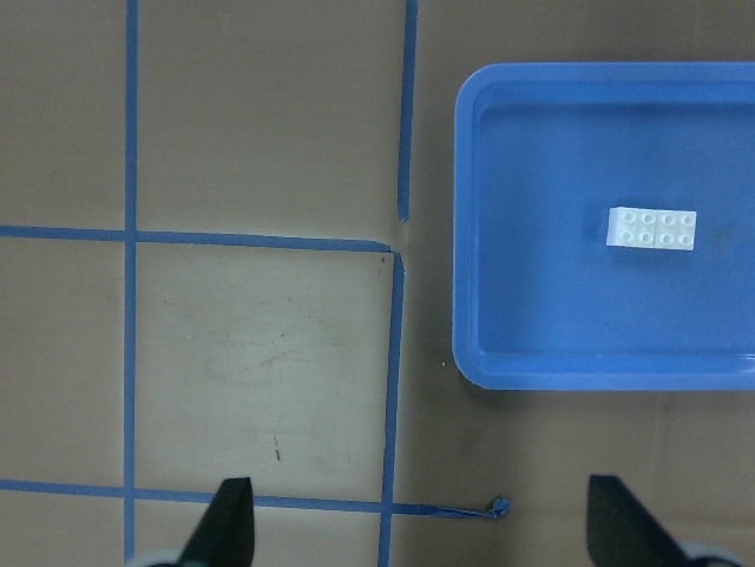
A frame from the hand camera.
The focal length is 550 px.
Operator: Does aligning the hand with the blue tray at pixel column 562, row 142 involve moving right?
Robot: Yes
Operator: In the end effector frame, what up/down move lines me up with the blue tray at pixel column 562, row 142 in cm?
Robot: The blue tray at pixel column 562, row 142 is 14.4 cm up.
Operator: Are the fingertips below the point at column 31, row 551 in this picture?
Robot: No.
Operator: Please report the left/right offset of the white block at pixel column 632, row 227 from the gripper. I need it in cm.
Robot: 19.4 cm right, more or less.
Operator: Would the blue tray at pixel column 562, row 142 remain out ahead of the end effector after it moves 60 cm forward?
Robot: No
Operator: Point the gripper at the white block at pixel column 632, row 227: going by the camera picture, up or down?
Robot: Nudge it up.
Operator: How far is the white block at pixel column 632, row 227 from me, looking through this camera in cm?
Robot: The white block at pixel column 632, row 227 sits about 45.3 cm away.
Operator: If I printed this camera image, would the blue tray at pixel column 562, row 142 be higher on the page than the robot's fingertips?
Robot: Yes.
